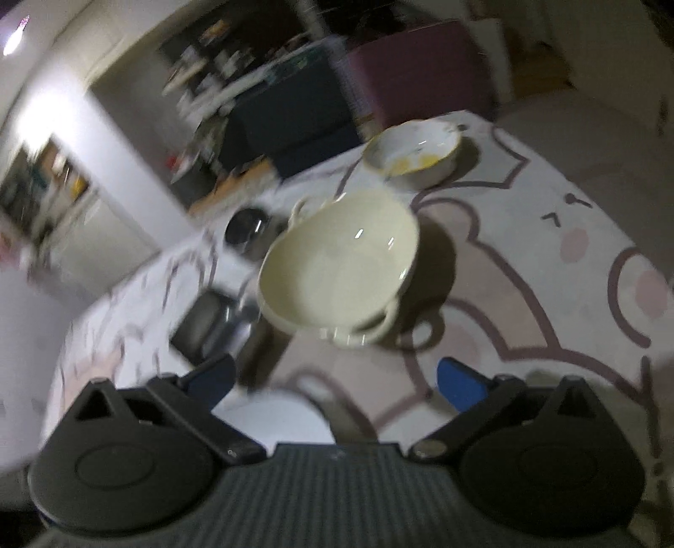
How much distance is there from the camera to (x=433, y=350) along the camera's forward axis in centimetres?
28.3

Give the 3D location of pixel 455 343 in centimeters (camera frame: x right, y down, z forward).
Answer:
(11.1, 5.3, 27.7)

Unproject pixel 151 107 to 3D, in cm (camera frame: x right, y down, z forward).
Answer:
(-145.6, -140.2, 183.8)

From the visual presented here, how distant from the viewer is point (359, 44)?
4.766 feet

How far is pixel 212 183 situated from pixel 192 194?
0.555ft

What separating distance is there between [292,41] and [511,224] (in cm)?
208.1

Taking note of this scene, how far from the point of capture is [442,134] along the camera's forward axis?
0.431 metres

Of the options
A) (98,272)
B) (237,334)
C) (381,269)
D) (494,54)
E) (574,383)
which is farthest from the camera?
(98,272)

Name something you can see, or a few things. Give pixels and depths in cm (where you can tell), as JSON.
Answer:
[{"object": "plate", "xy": [270, 409]}, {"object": "cream two-handled bowl", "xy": [341, 270], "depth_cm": 39.4}, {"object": "small flowered bowl", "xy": [413, 156], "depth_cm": 47.3}]

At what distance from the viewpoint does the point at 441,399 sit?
0.825 feet

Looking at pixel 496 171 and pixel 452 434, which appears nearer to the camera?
pixel 452 434

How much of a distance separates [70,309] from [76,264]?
1756 mm

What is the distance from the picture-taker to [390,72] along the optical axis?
1.450m

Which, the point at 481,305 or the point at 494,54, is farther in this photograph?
the point at 494,54

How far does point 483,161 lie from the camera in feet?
1.332

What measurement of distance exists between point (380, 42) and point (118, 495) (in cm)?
190.1

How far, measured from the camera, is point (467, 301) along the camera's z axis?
29.7 cm

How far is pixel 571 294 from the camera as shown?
0.806 ft
